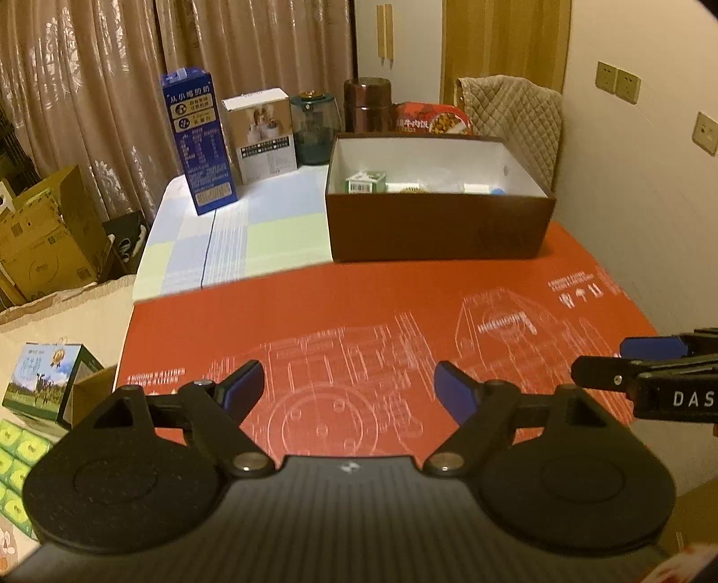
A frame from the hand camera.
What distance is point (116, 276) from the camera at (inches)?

About 46.5 in

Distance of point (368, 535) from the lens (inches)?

About 1.6 in

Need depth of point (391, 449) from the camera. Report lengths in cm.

About 30.5 cm

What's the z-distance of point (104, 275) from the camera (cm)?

About 105.6 cm

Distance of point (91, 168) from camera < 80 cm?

No

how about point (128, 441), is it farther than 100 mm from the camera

No

